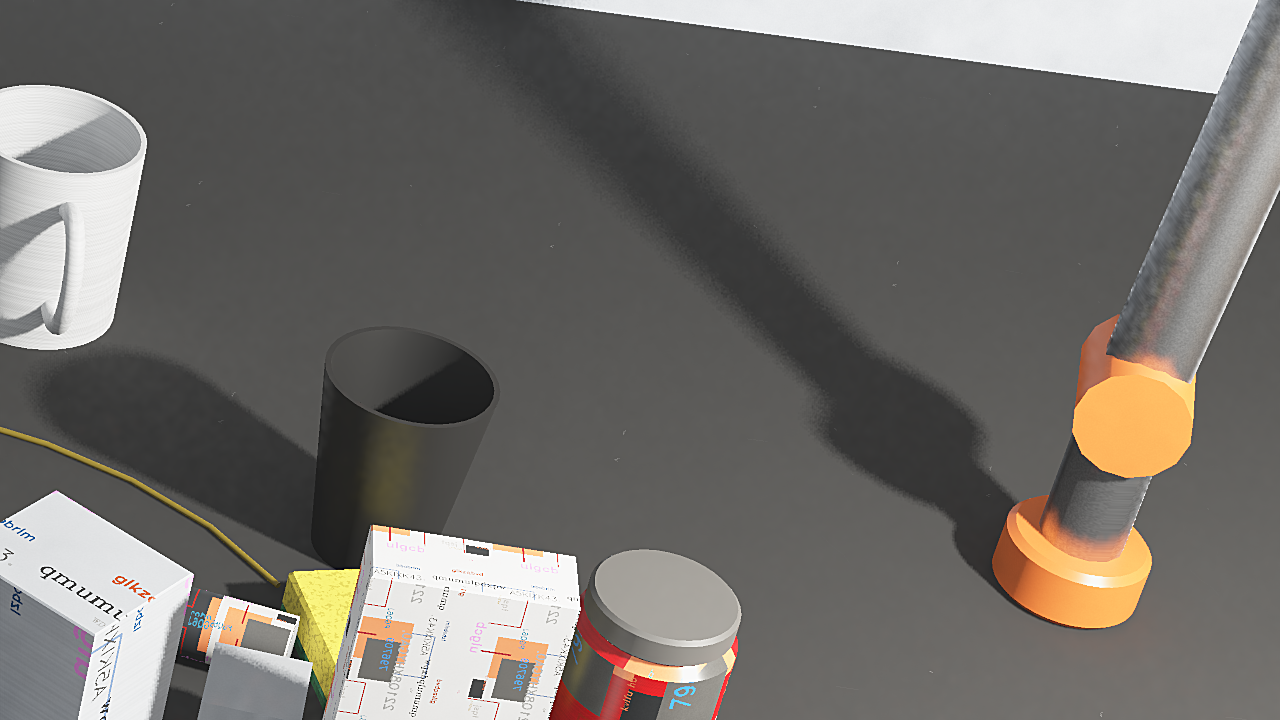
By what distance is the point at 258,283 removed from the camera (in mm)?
1950

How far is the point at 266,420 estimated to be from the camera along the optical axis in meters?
1.838

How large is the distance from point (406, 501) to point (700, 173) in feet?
1.742

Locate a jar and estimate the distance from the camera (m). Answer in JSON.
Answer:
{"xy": [650, 641], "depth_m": 1.577}

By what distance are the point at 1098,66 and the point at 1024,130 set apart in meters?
0.122

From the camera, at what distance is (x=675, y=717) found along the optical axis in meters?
1.598

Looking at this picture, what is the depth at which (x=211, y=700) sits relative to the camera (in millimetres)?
1561

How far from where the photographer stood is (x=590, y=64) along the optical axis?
7.451ft

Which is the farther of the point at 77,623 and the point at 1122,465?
the point at 1122,465

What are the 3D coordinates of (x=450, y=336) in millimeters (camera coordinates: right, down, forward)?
(-105, -13, 1952)

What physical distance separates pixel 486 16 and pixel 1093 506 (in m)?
0.644

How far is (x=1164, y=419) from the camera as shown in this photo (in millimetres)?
1791

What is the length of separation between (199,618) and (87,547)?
0.151 metres

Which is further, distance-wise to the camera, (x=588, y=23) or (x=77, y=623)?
(x=588, y=23)

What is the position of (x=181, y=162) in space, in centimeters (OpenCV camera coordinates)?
(-26.7, -11.5, 204.0)

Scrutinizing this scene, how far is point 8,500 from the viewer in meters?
1.725

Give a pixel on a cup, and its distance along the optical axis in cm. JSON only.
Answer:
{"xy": [392, 452], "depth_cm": 168.8}

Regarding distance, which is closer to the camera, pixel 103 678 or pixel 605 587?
pixel 103 678

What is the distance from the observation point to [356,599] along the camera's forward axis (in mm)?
1497
